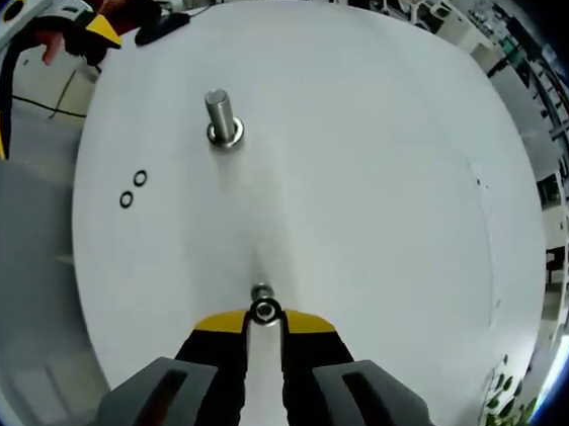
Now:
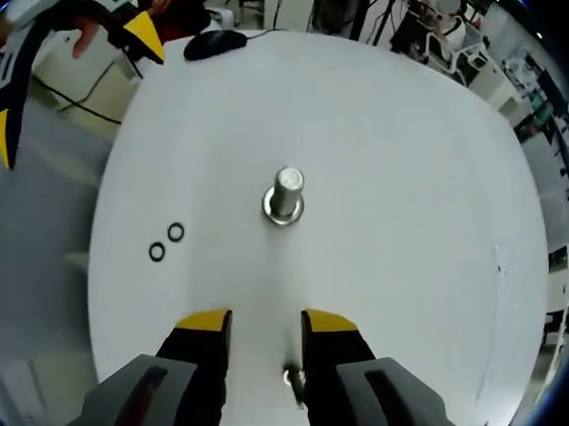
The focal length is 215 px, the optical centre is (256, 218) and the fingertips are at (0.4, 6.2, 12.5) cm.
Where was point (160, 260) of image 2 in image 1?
[130, 205]
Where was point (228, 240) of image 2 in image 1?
[184, 173]
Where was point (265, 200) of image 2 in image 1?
[209, 130]
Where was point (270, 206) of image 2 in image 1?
[214, 133]
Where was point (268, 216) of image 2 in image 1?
[214, 141]
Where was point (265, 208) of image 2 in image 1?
[210, 135]
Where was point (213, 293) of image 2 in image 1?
[179, 235]
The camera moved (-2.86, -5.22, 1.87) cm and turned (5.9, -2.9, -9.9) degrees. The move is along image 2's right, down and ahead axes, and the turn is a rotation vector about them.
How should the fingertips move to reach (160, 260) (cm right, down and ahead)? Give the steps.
Same point in image 1: (130, 205)
Lens distortion: too large to triangulate
Estimated depth ≈ 18.4 cm
Right of the camera ≈ -8.9 cm
Down from the camera ≈ 3.9 cm
Offset = (right, down, depth) − fingertips = (-8.9, 3.9, 18.4) − (0.4, 6.2, 12.5) = (-9.3, -2.3, 5.9) cm
Between the fingers? no
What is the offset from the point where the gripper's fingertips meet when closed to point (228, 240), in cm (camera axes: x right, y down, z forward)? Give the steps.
Same point in image 1: (184, 173)
Lens distortion: small
With the camera's turn undone = (184, 173) rotated by (-5.9, 2.9, 9.9) degrees = (204, 186)
Disparity in y = 186 − 240 = -54 px
Pixels from centre = 186 − 218 = -32 px
Depth = (focal length × move down − pixels from centre × move ahead) / disparity = (215 × (-5.22) − (-32) × 1.87) / (-54) = (-1122.3 − (-59.84)) / (-54) = -1062.46 / (-54) = 19.7 cm
Right of the camera = (x − centre x) × depth / focal length = (228 − 256) × 19.7 / 215 = -2.6 cm
Down from the camera = (y − centre y) × depth / focal length = (240 − 218) × 19.7 / 215 = 2.0 cm
Offset = (right, down, depth) − fingertips = (-2.6, 2.0, 19.7) − (0.4, 6.2, 12.5) = (-3.0, -4.2, 7.2) cm
Between the fingers? no
